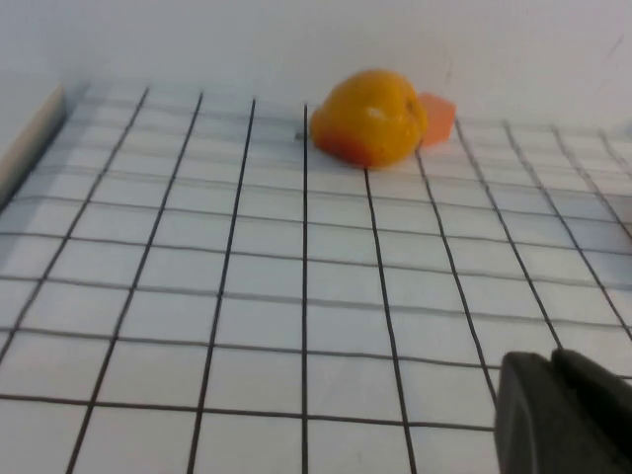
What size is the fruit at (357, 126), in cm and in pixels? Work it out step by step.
Physical size ≈ 8.6 cm
Opposite edges: (318, 146), (417, 97)
Apparent size = √((417 - 318)² + (146 - 97)²) = 110 px
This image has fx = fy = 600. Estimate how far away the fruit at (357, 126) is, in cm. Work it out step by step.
Depth = focal length × physical size / apparent size = 600 × 8.6 / 110 = 46.9 cm
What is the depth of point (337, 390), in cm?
29.7
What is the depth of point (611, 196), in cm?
49.4
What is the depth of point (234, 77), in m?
0.555
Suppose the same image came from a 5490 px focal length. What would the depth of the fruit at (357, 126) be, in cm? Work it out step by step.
Depth = focal length × physical size / apparent size = 5490 × 8.6 / 110 = 429.2 cm
